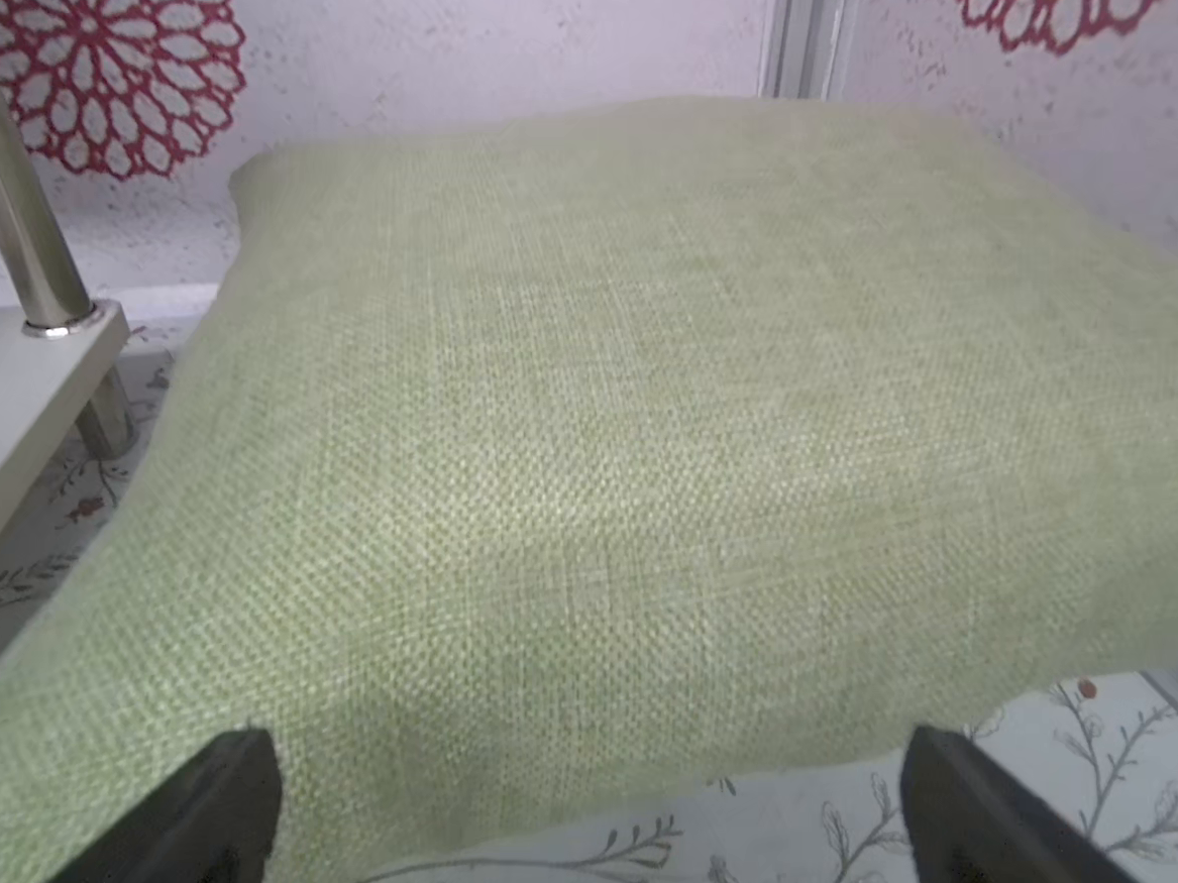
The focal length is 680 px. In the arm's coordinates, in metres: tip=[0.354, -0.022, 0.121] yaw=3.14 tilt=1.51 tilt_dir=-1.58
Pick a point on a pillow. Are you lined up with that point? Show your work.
Pillow: at (693, 440)
Where the gripper would land if lowered vertically: below the picture
Error right in the picture ≈ 0.024 m
Error up in the picture ≈ 0.070 m
Picture right, in the arm's axes = (cos(yaw), sin(yaw)) = (cos(3.14), sin(3.14)) = (-1.000, 0.002)
Picture up, in the arm's axes = (-sin(yaw), cos(yaw)) = (-0.002, -1.000)
Move = error right × picture right + error up × picture up = 0.024 × (-1.000, 0.002) + 0.070 × (-0.002, -1.000) = (-0.024, -0.070) m
Target = tip + move = (0.354, -0.022) + (-0.024, -0.070) = (0.330, -0.092) m
Distance to move = √((-0.024)² + (-0.070)²) = 0.074 m
Lined up (within 0.02 m)? 0.074 ≥ 0.02, so no
